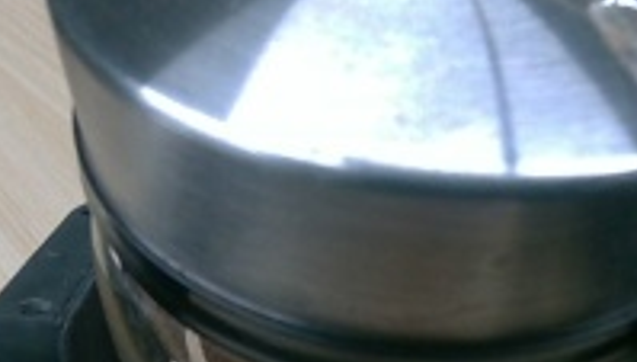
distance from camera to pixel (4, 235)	24.4 centimeters
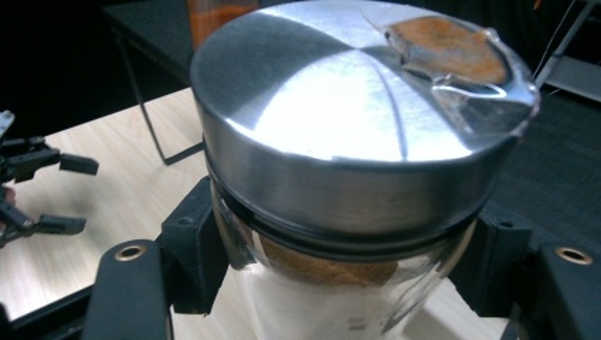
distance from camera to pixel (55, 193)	42.9 centimeters
